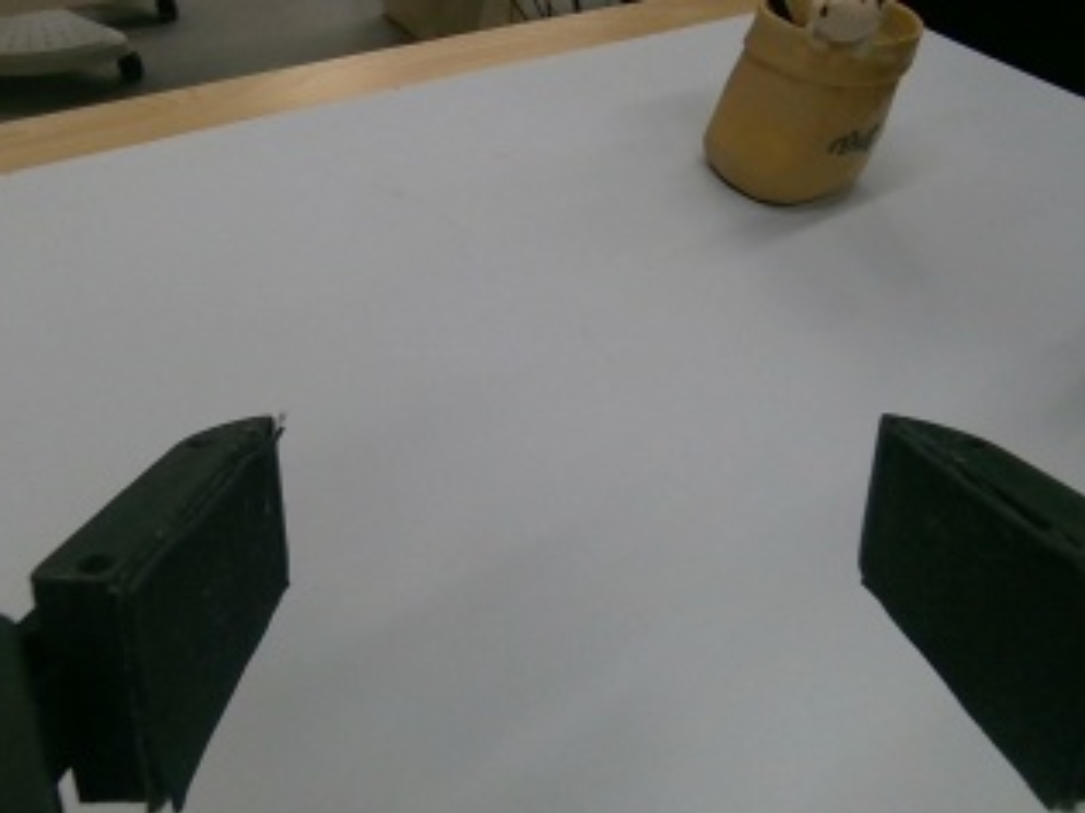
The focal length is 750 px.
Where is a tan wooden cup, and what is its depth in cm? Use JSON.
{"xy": [804, 108], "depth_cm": 33.1}
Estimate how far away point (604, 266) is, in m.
0.323
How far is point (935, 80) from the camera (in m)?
0.483
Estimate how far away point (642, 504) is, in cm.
23.9
